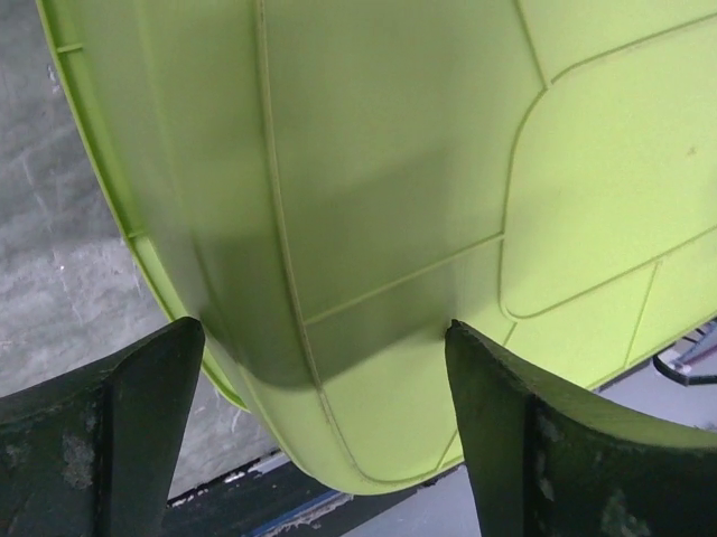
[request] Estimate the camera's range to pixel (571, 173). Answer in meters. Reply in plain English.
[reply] The camera sees pixel (571, 173) at a depth of 0.143 meters.
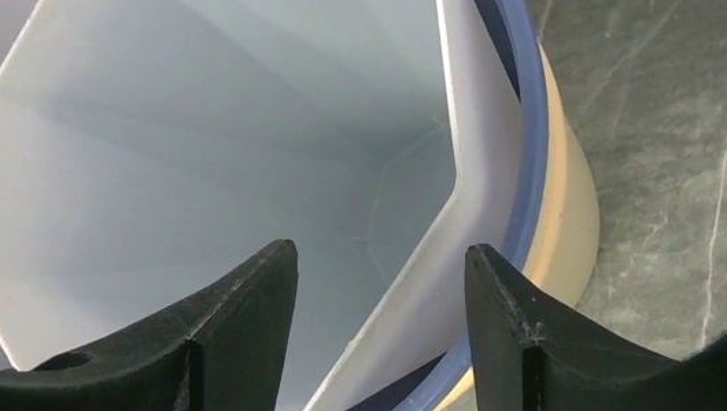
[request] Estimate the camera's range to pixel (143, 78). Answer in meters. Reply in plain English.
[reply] The camera sees pixel (143, 78) at a depth of 0.302 meters.
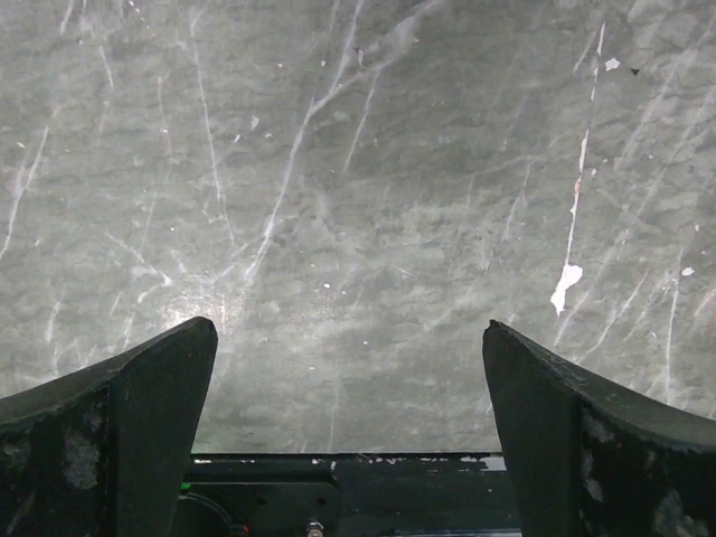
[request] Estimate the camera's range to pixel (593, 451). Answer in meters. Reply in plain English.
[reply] The camera sees pixel (593, 451) at a depth of 0.076 meters.
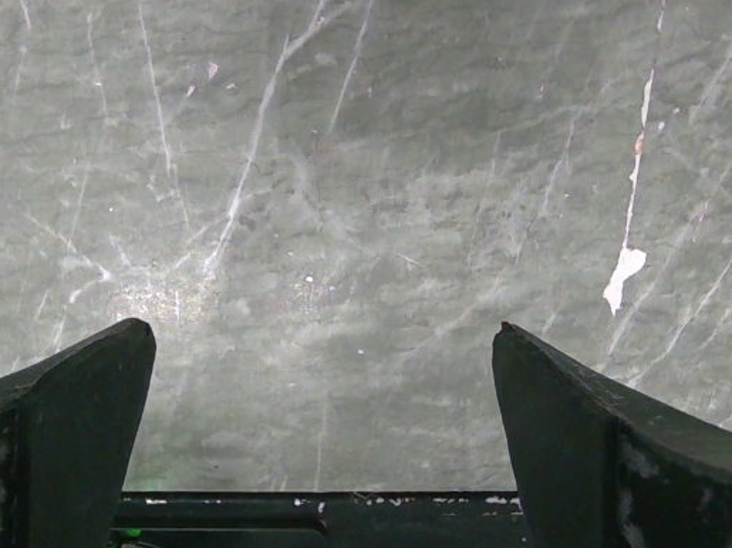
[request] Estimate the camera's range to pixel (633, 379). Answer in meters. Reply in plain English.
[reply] The camera sees pixel (633, 379) at a depth of 0.318 meters.
